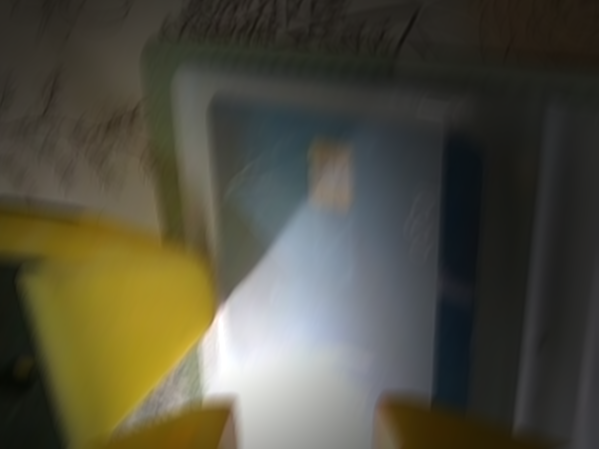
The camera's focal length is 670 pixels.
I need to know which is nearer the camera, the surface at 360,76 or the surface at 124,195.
the surface at 360,76
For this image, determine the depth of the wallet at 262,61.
approximately 4.8 in
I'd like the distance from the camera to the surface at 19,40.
approximately 7.0 in
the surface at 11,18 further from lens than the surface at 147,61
yes
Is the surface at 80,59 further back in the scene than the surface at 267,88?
yes
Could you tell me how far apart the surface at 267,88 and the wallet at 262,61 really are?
approximately 0.5 in
